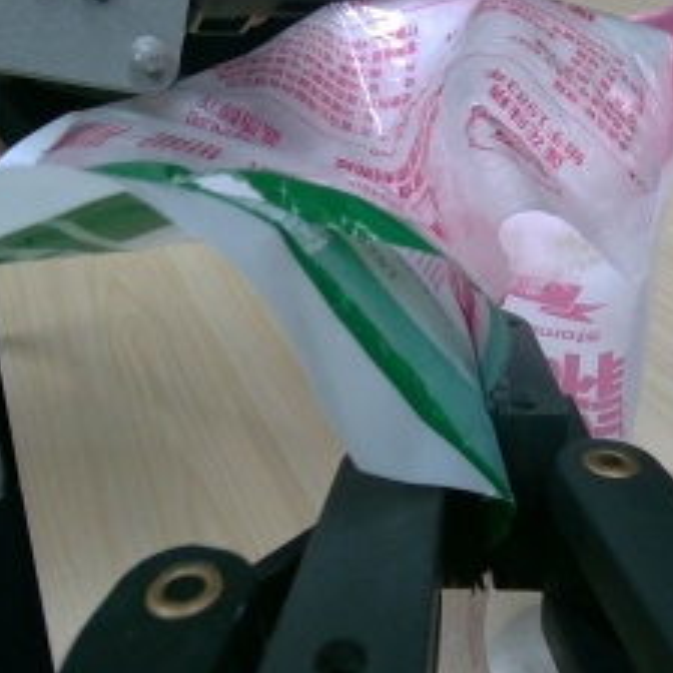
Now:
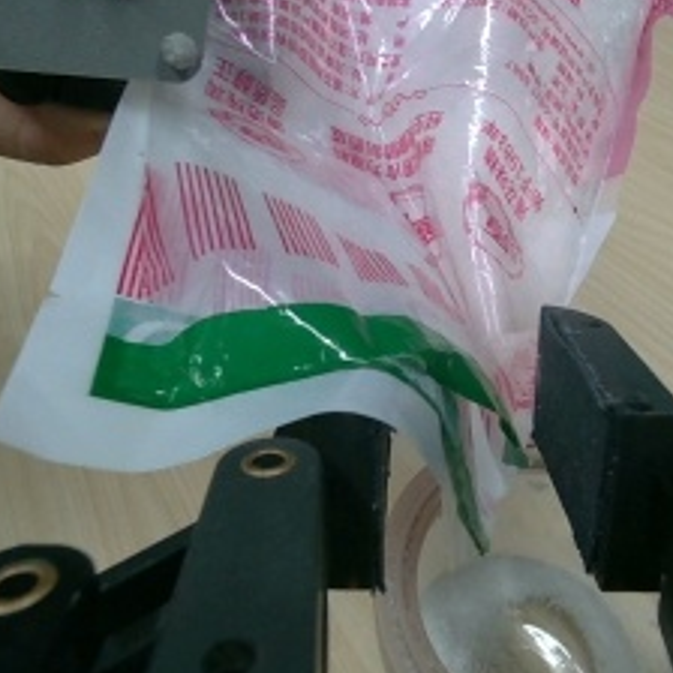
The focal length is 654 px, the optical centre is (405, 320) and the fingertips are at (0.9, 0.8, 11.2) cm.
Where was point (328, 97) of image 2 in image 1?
[335, 135]
